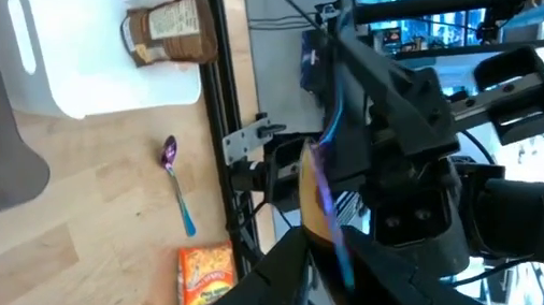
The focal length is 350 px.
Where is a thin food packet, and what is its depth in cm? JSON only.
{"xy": [206, 263], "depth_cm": 55.2}
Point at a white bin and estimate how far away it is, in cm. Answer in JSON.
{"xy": [73, 76], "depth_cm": 37.1}
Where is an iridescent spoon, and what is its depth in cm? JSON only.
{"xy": [171, 144], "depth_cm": 48.0}
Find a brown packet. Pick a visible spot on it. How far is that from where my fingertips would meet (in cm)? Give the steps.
Where the fingertips would meet: pixel (320, 237), depth: about 11.0 cm
Brown packet: pixel (169, 33), depth: about 40.0 cm
Forward = object depth - fingertip depth = 40.0 - 11.0 = 29.0 cm
Right of the fingertips: about -14.7 cm
Down from the fingertips: about -18.4 cm
Straight-line distance = sqrt(forward^2 + right^2 + down^2) = sqrt(29.0^2 + (-14.7)^2 + (-18.4)^2) = 37.4 cm
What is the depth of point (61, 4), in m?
0.35
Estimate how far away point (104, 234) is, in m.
0.41
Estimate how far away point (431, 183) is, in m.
0.21
